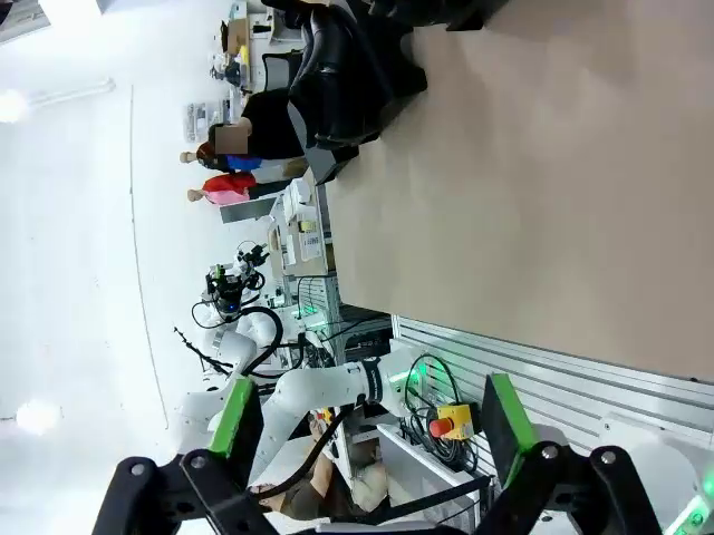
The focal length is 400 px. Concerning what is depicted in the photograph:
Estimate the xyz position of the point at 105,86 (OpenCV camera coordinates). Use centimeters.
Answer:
(-320.9, -241.7, 403.7)

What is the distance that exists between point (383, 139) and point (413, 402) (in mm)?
692

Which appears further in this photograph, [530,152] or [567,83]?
[530,152]

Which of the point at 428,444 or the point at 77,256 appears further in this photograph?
the point at 77,256

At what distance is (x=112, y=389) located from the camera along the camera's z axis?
153.85 inches

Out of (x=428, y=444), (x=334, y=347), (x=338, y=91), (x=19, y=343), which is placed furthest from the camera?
(x=19, y=343)

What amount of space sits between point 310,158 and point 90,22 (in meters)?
5.536

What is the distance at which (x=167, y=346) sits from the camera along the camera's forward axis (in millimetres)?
4202

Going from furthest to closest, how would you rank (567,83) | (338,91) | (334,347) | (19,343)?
1. (19,343)
2. (334,347)
3. (338,91)
4. (567,83)

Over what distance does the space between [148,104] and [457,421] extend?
5.127 m

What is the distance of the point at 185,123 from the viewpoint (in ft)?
14.778

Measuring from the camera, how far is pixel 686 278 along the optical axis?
24.6cm

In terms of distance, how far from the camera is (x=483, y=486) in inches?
27.71

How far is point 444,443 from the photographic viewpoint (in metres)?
0.959

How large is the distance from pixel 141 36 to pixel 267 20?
207.2cm

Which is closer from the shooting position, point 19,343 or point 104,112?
point 19,343

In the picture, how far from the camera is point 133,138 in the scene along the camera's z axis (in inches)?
164.91

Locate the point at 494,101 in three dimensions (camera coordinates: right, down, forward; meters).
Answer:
(0.170, -0.216, 0.450)

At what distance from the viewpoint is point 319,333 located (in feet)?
7.690

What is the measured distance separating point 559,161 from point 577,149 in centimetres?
2.9

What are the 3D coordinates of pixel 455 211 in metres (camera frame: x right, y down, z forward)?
(0.146, -0.097, 0.584)

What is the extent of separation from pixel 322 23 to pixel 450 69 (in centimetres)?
24.7

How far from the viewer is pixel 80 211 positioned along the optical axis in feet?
12.791
